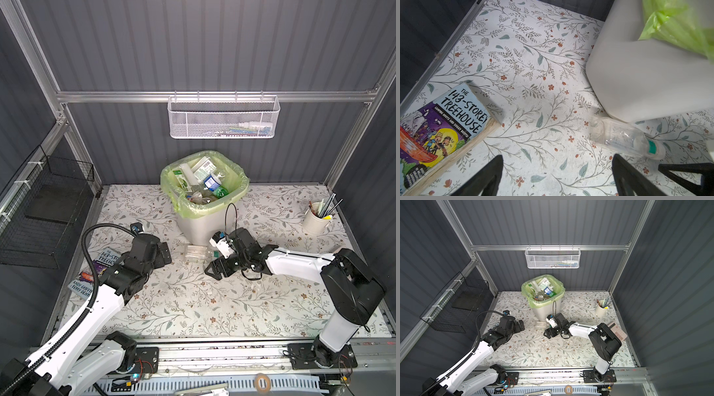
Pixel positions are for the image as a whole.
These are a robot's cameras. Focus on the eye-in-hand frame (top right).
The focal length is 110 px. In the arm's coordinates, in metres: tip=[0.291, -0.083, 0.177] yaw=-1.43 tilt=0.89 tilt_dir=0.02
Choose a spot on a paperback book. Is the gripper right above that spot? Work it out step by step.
Paperback book: pixel (447, 122)
Going straight down, the gripper lands at: (544, 154)
Offset right in the image ~ -0.193 m
Offset up in the image ~ 0.057 m
Image right, in the arm's axes = (cos(yaw), sin(yaw)) = (cos(-1.43), sin(-1.43)) = (0.140, -0.990)
Image up, in the arm's axes = (-sin(yaw), cos(yaw)) = (0.990, 0.140)
Move = offset right * image right + offset up * image up = -0.193 * (0.140, -0.990) + 0.057 * (0.990, 0.140) = (0.029, 0.199) m
New position = tip + move = (0.291, -0.083) + (0.029, 0.199) = (0.320, 0.116) m
Length of the move = sqrt(0.029**2 + 0.199**2) = 0.201 m
Lined up (within 0.02 m)? 0.201 >= 0.02, so no
